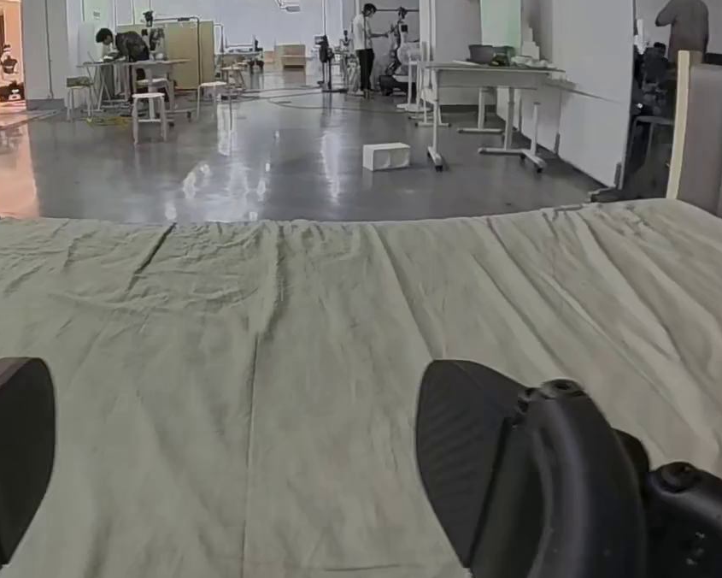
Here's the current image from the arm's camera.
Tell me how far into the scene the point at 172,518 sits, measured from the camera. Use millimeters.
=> 373 mm
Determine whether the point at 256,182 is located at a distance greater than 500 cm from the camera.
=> No
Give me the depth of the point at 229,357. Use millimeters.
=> 591 mm
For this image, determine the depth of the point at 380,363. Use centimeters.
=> 60.5 cm
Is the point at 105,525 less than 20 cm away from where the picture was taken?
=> No
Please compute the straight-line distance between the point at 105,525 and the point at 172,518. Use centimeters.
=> 5.6 cm
